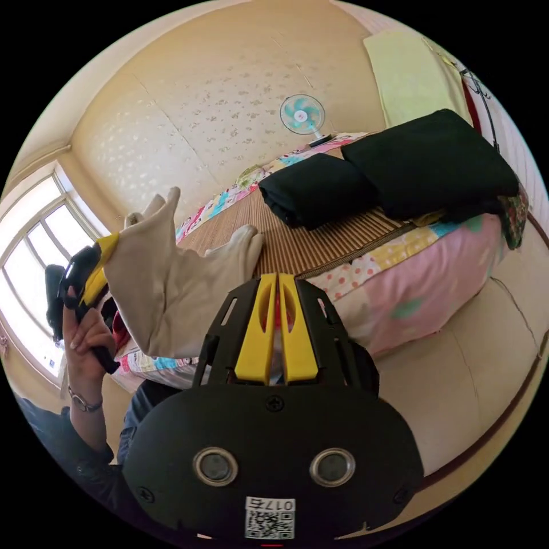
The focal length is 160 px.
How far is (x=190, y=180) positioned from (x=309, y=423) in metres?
1.959

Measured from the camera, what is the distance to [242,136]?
1.152 m

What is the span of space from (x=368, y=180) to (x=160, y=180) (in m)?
1.998

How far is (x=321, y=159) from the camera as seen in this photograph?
372 mm

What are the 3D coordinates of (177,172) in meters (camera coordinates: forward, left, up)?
(1.280, 1.042, 1.128)

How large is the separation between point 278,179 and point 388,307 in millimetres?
422

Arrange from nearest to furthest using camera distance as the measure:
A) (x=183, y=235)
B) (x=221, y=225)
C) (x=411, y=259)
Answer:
(x=411, y=259), (x=221, y=225), (x=183, y=235)

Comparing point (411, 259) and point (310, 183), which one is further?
point (310, 183)

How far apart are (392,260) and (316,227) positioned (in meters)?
0.155

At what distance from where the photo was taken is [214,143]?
1154 mm

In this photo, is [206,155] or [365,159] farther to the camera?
[206,155]

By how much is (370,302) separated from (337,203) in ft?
0.614

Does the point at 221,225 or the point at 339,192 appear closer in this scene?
the point at 339,192

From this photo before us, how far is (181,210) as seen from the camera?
61.95 inches

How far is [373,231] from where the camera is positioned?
0.240m

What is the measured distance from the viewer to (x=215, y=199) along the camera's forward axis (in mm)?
1433

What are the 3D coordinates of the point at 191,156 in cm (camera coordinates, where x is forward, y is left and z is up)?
(120.0, 85.8, 123.9)

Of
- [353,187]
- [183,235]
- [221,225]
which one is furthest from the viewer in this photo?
[183,235]

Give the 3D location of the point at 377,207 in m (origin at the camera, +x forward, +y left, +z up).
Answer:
(0.270, -0.204, 0.146)

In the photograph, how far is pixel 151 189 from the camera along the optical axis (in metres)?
1.326

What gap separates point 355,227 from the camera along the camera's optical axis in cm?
26.9

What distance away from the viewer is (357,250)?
236mm

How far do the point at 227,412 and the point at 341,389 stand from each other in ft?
0.134
